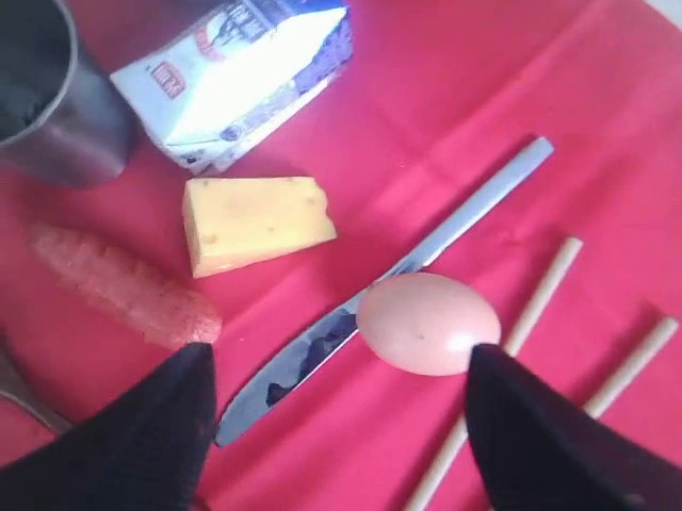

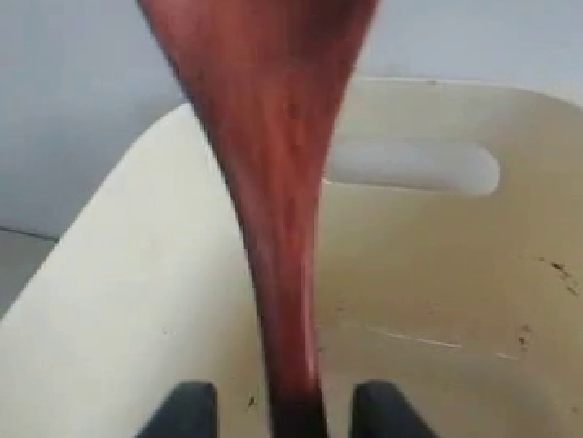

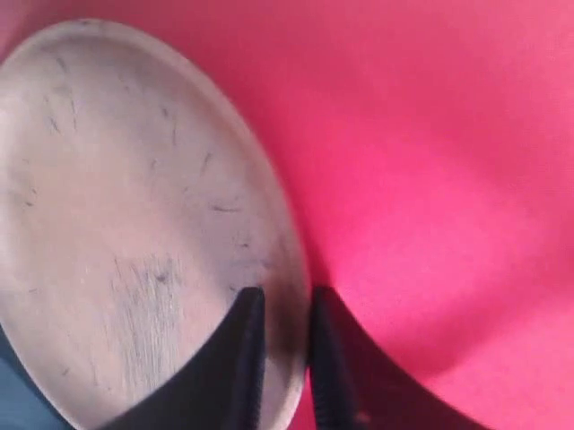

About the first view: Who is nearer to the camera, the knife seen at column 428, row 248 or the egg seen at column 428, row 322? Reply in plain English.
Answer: Pretty sure it's the egg.
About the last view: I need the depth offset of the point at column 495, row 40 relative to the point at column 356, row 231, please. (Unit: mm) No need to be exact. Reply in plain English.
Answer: -21 millimetres.
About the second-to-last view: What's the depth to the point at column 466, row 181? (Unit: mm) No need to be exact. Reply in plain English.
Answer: 319 millimetres or so.
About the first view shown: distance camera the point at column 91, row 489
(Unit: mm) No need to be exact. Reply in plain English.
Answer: The depth is 64 millimetres.
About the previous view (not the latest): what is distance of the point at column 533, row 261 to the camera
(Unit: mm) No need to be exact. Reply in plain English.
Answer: Somewhere near 322 millimetres.
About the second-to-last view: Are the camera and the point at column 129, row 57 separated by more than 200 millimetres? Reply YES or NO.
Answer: YES.
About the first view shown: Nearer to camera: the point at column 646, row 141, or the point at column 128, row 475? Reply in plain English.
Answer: It looks like the point at column 128, row 475 is nearer.
